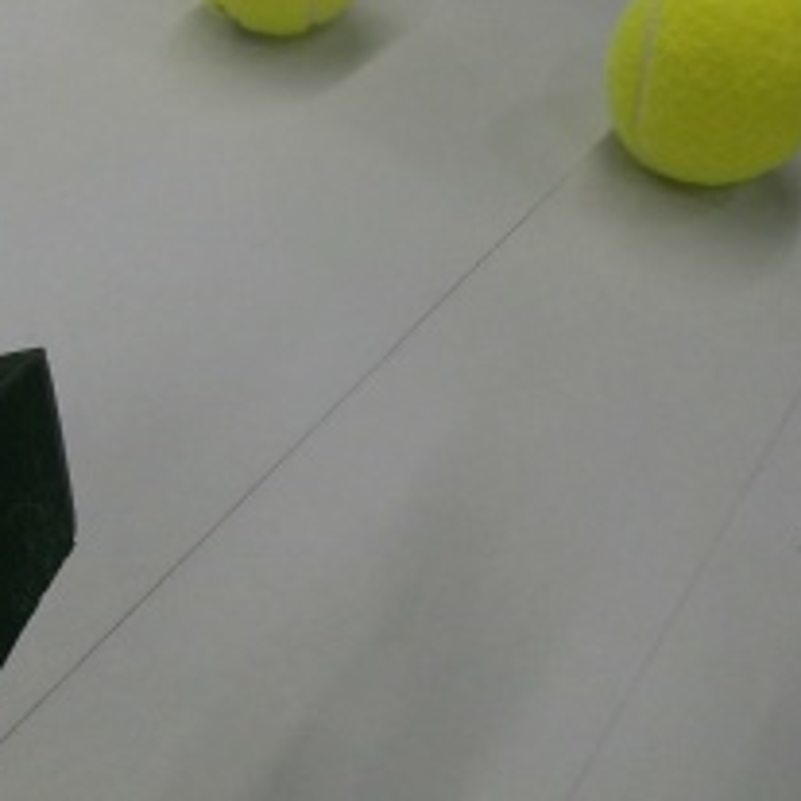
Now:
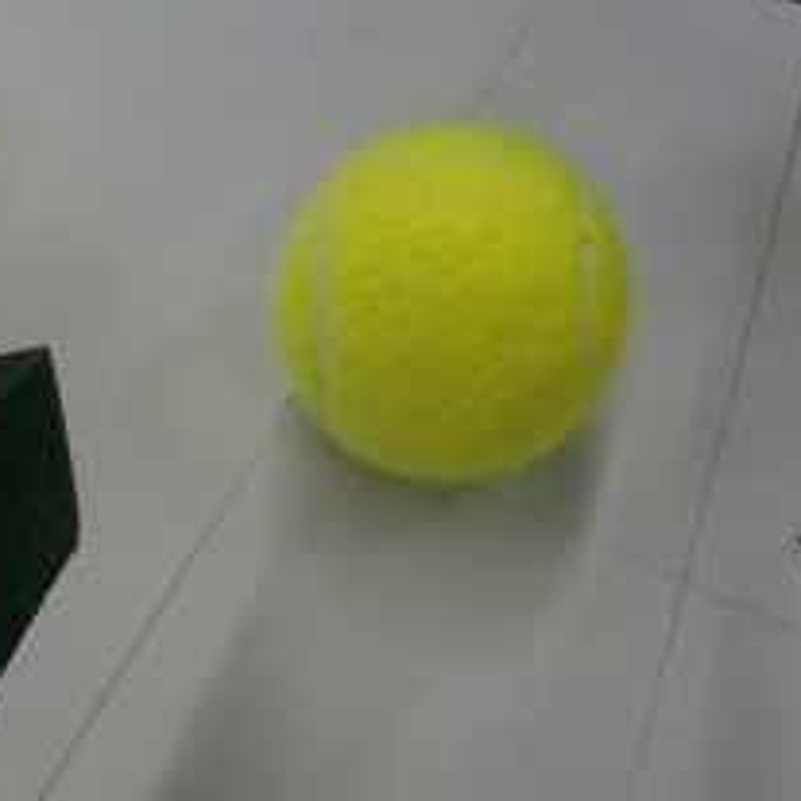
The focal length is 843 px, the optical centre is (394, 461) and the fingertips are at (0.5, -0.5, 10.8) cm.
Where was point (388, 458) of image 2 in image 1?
[669, 168]
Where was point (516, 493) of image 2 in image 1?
[749, 207]
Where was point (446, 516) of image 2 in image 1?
[696, 217]
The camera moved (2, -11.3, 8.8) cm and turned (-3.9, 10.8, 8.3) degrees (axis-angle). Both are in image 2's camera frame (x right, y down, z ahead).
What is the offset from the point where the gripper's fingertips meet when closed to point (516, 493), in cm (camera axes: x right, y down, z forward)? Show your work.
Same point in image 1: (749, 207)
Lens distortion: small
Without the rotation = (749, 207) rotated by (3.9, -10.8, -8.3) degrees = (538, 123)
Parallax in y = 123 − 493 = -370 px
Pixels from centre = 123 − 461 = -338 px
Depth = (focal length × move down − pixels from centre × move ahead) / parallax = (843 × (-11.3) − (-338) × 8.8) / (-370) = (-9525.9 − (-2974.4)) / (-370) = -6551.5 / (-370) = 17.7 cm
Right of the camera = (x − centre x) × depth / focal length = (516 − 394) × 17.7 / 843 = 2.6 cm
Down from the camera = (y − centre y) × depth / focal length = (493 − 461) × 17.7 / 843 = 0.7 cm
Offset = (right, down, depth) − fingertips = (2.6, 0.7, 17.7) − (0.5, -0.5, 10.8) = (2.1, 1.2, 6.9) cm
Would the fingertips close on that exact spot? no
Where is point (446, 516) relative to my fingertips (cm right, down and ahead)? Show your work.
Same point in image 1: (696, 217)
Lens distortion: small
Without the rotation = (696, 217) rotated by (3.9, -10.8, -8.3) degrees = (491, 137)
Parallax in y = 137 − 516 = -379 px
Pixels from centre = 137 − 461 = -324 px
Depth = (focal length × move down − pixels from centre × move ahead) / parallax = (843 × (-11.3) − (-324) × 8.8) / (-379) = (-9525.9 − (-2851.2)) / (-379) = -6674.7 / (-379) = 17.6 cm
Right of the camera = (x − centre x) × depth / focal length = (446 − 394) × 17.6 / 843 = 1.1 cm
Down from the camera = (y − centre y) × depth / focal length = (516 − 461) × 17.6 / 843 = 1.1 cm
Offset = (right, down, depth) − fingertips = (1.1, 1.1, 17.6) − (0.5, -0.5, 10.8) = (0.6, 1.6, 6.8) cm
Would the fingertips close on that exact spot? no
